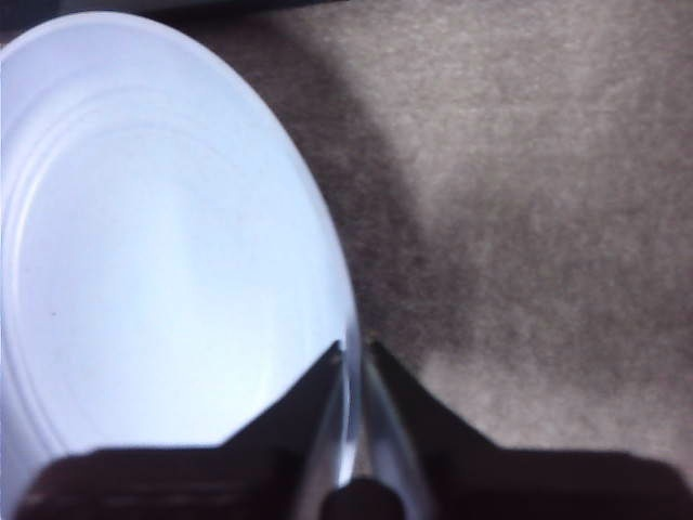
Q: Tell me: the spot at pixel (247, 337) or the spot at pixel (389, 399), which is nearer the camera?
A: The spot at pixel (389, 399)
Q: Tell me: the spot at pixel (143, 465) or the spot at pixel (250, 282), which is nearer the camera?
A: The spot at pixel (143, 465)
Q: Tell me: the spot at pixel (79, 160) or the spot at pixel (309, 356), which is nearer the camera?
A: The spot at pixel (309, 356)
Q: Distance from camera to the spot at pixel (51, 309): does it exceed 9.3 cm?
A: Yep
